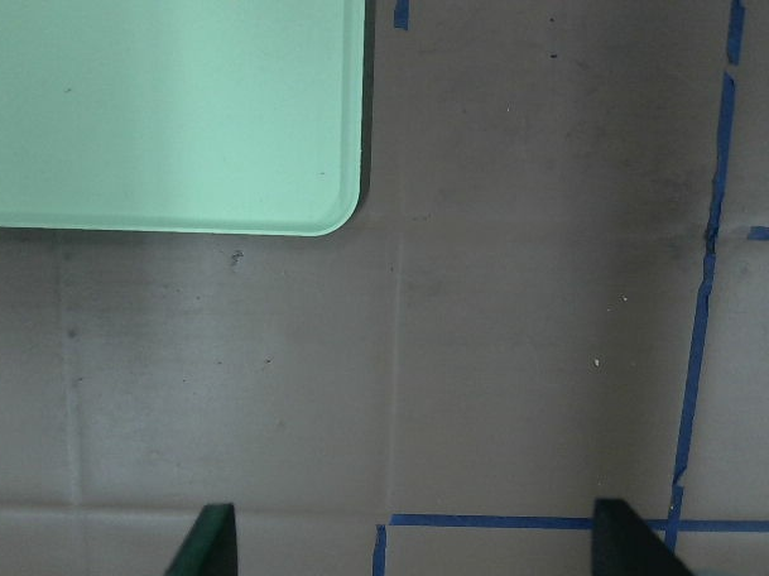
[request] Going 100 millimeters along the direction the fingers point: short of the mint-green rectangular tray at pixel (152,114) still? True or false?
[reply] true
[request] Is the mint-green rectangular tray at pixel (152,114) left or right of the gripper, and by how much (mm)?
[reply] left by 165 millimeters
